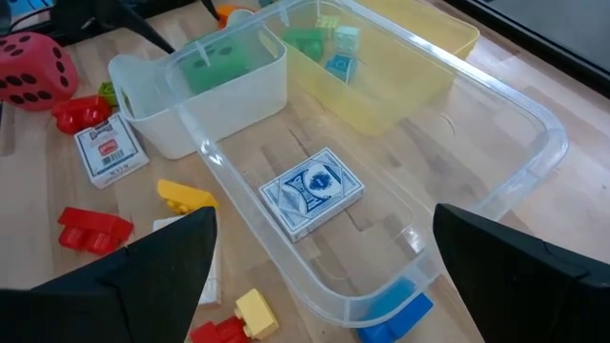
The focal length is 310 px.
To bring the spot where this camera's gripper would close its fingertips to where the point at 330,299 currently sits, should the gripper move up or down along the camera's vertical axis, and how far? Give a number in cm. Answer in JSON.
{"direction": "down", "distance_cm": 5.3}

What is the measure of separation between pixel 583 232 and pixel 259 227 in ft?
1.011

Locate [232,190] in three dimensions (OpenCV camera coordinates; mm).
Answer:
(-51, 14, 221)

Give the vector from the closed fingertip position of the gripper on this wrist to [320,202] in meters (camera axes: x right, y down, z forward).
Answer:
(0.006, 0.014, 0.205)

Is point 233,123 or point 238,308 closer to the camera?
point 238,308

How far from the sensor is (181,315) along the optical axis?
82mm

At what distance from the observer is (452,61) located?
25.8cm

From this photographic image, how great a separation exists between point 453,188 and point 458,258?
263 mm

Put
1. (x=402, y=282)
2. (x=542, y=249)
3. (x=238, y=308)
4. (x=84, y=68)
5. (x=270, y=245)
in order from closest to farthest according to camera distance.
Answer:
(x=542, y=249) < (x=402, y=282) < (x=270, y=245) < (x=238, y=308) < (x=84, y=68)

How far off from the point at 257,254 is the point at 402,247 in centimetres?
14.2

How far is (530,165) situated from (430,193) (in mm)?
151

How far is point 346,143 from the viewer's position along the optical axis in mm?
379

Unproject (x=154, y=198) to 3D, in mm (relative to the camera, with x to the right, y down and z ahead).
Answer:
(-172, 32, 358)

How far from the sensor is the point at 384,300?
6.40 inches

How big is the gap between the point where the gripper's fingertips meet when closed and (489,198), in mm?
119

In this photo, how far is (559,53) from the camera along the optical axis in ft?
1.347

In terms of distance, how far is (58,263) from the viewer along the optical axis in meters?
0.322

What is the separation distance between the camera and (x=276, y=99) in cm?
40.0

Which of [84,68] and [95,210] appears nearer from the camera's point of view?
[95,210]

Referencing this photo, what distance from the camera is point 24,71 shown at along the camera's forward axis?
1.359ft

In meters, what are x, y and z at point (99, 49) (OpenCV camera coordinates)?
(-0.363, -0.216, 0.547)

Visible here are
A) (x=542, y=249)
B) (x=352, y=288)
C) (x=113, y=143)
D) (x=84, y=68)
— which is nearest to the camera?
(x=542, y=249)

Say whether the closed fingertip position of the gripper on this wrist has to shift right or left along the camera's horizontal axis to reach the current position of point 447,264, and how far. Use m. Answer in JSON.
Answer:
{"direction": "right", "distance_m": 0.036}

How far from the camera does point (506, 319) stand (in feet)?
0.250

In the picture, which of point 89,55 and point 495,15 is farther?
point 89,55

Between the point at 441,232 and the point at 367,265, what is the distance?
203 mm

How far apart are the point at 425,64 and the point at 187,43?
420 mm
